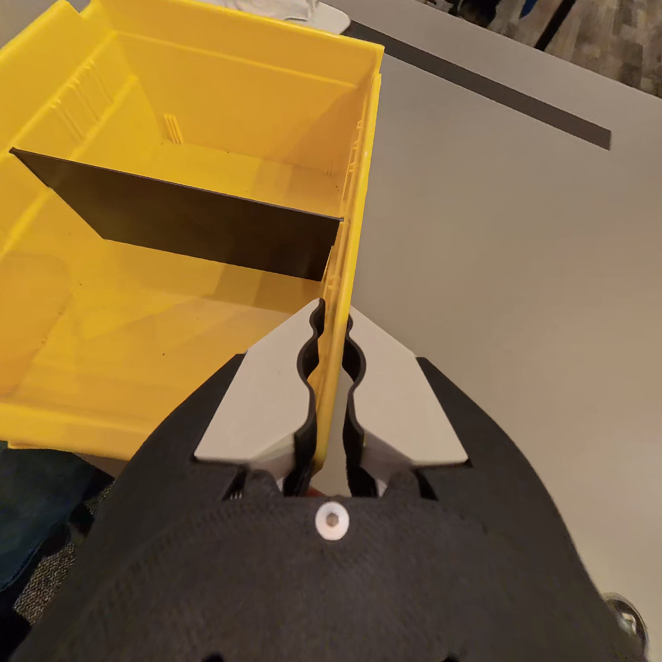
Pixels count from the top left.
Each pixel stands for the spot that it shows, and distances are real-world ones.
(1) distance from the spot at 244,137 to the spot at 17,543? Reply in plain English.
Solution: The direct distance between the spot at 244,137 and the spot at 17,543 works out to 15 inches.
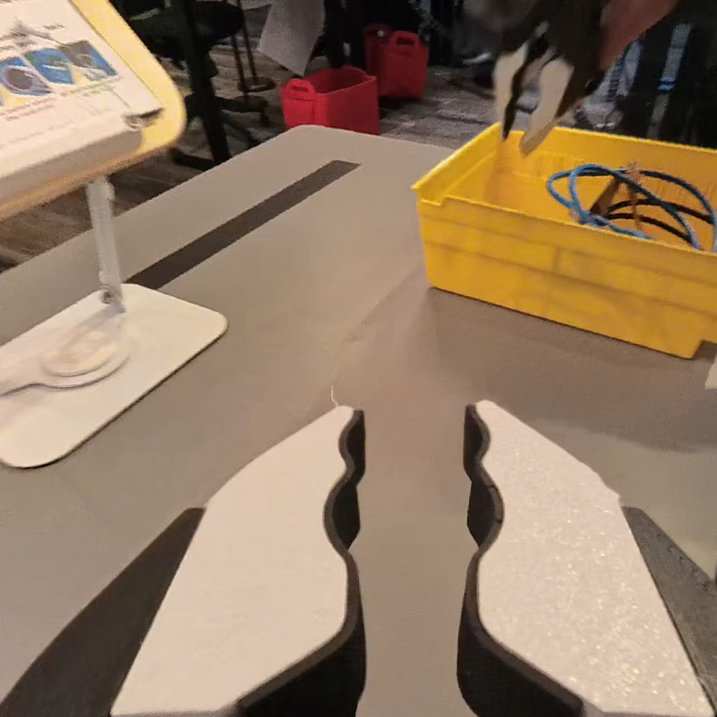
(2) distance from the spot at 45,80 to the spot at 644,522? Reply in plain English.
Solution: The direct distance between the spot at 45,80 and the spot at 644,522 works out to 20 inches.
